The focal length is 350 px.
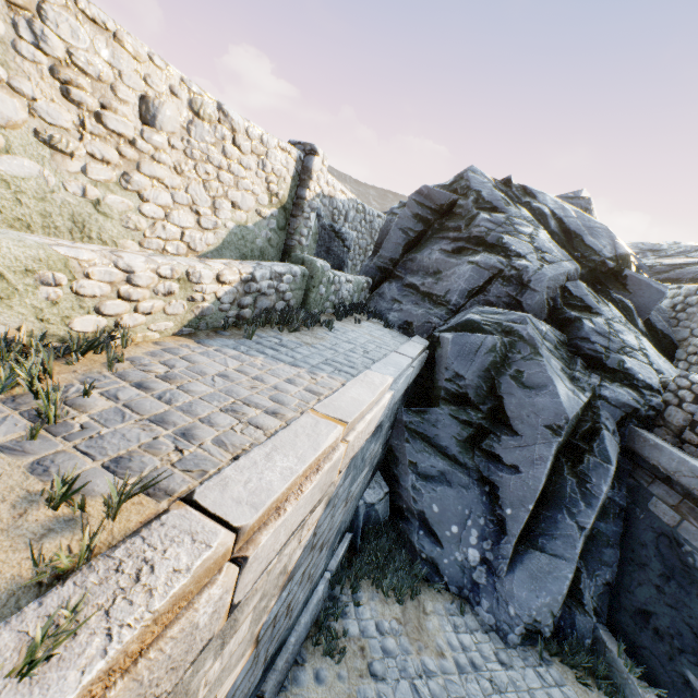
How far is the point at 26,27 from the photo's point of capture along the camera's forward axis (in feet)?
9.18

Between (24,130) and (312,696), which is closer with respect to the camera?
(24,130)

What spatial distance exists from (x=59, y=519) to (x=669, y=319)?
37.1 feet

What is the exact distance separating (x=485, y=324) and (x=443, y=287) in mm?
1777

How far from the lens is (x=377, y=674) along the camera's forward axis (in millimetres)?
4383

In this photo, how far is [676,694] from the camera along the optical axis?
179 inches

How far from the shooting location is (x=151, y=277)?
3.63 meters

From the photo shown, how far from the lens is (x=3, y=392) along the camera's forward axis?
7.77ft

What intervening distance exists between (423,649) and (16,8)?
7.99m

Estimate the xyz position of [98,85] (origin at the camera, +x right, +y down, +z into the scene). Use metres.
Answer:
(-2.42, -2.54, 3.37)

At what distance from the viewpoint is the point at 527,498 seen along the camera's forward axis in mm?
5773

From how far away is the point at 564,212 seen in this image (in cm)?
917

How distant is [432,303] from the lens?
8.50 m

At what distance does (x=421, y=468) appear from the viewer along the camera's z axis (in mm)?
6301

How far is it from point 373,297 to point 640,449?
708 cm

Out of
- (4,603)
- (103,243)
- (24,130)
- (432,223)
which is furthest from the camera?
(432,223)

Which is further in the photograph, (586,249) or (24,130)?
(586,249)

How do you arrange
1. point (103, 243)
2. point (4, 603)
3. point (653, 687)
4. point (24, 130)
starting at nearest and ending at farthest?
point (4, 603), point (24, 130), point (103, 243), point (653, 687)

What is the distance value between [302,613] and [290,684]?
0.67 metres

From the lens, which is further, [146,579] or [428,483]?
[428,483]

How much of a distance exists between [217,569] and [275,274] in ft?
15.5

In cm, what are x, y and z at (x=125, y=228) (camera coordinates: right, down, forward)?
(-261, -141, 409)

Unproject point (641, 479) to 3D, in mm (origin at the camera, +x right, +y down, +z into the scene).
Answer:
(5011, 2230, 5973)
